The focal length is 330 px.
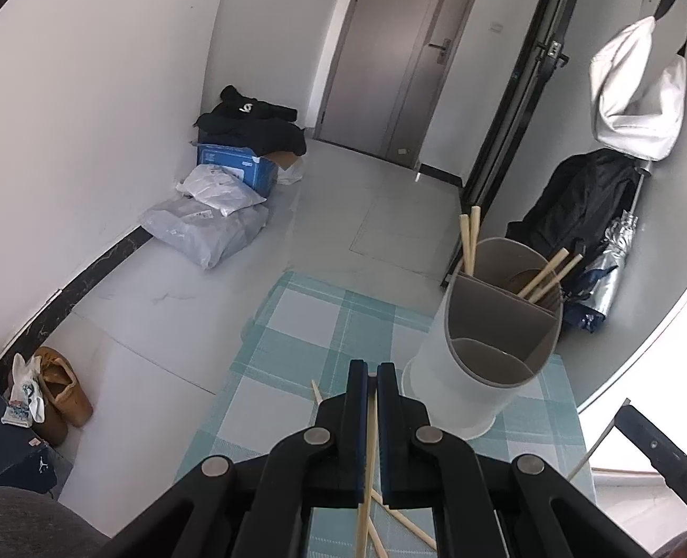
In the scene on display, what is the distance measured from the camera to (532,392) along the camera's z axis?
1.168ft

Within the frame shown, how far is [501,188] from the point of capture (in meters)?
1.076

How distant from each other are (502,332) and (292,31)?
192.1 cm

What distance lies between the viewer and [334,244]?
4.244 ft

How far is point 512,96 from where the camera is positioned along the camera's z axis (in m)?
1.643

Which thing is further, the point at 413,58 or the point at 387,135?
the point at 387,135

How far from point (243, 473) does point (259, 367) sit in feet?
0.842

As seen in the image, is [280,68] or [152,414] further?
[280,68]

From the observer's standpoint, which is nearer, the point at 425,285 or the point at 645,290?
the point at 645,290

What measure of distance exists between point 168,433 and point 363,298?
0.534 metres

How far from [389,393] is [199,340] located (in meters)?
0.815

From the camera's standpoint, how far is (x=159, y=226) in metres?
0.979

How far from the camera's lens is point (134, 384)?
25.10 inches

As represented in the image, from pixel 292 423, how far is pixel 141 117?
3.311ft

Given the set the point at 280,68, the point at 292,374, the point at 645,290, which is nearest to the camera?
the point at 292,374

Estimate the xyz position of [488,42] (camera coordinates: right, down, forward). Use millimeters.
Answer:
(962, -1671, 1663)

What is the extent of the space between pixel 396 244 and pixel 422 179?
3.614ft

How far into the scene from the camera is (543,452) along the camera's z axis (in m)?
0.283

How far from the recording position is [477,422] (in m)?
0.263

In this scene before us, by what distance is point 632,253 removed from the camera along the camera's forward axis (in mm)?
399

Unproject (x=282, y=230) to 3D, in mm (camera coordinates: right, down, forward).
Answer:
(-248, -196, 1288)

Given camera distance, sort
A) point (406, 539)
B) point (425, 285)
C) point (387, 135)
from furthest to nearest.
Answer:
point (387, 135)
point (425, 285)
point (406, 539)

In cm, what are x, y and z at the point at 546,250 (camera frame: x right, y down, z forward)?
(34.9, -5.4, 48.4)
